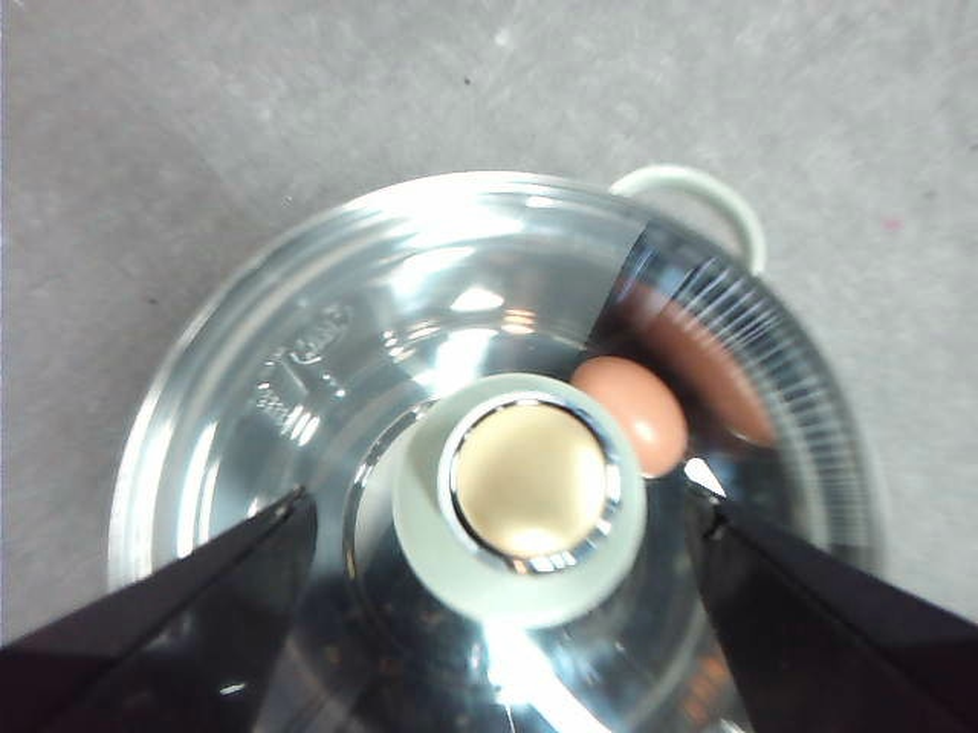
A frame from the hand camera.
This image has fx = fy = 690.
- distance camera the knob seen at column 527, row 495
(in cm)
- 17.3 cm.
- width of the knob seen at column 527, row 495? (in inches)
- 1.5 in.
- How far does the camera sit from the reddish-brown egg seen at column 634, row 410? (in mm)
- 290 mm.
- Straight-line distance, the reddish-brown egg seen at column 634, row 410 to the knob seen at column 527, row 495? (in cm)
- 12.7 cm.
